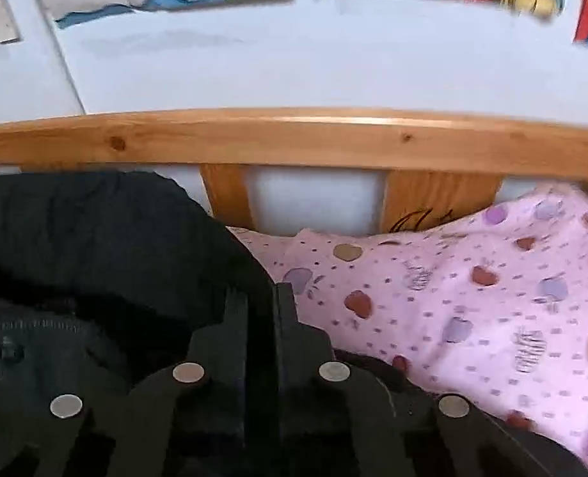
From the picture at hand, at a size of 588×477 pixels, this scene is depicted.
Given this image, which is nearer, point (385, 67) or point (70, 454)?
point (70, 454)

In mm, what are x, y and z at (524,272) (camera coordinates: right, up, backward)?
(147, -25, -221)

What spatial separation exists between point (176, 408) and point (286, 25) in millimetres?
314

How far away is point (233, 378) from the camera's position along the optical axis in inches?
3.23

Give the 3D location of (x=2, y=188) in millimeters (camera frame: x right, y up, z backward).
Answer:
(-132, 19, -143)

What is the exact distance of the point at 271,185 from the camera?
0.39 meters

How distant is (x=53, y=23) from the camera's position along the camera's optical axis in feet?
0.99

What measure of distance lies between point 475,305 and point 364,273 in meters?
0.07

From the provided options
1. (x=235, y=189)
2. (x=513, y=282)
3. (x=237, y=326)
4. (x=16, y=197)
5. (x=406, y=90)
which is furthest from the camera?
(x=235, y=189)

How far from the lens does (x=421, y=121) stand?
30.0cm

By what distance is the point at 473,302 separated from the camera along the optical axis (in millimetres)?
215

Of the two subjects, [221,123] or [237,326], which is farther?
[221,123]

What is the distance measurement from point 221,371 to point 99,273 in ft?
0.29

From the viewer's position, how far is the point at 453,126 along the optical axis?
0.30 metres

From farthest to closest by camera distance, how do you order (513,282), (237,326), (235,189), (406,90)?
(235,189) → (406,90) → (513,282) → (237,326)

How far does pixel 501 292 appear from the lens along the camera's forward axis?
21.5cm

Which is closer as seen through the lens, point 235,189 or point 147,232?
point 147,232

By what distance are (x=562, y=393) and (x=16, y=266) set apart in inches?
10.78

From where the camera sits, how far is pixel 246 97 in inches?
14.22

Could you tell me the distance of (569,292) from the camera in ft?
0.65

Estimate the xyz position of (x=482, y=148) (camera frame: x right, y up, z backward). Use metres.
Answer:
(0.160, 0.070, -0.300)

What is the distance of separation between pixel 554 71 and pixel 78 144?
0.48 metres

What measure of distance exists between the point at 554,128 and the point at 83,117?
45.3cm
